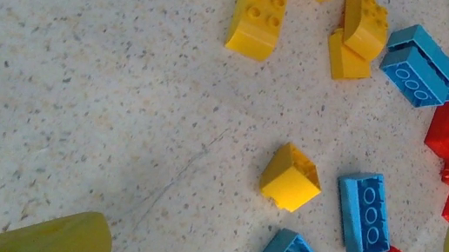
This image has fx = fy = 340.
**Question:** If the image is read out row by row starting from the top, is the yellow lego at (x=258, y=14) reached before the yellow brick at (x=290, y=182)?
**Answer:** yes

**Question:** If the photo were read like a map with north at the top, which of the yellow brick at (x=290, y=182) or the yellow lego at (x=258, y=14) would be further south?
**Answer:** the yellow brick

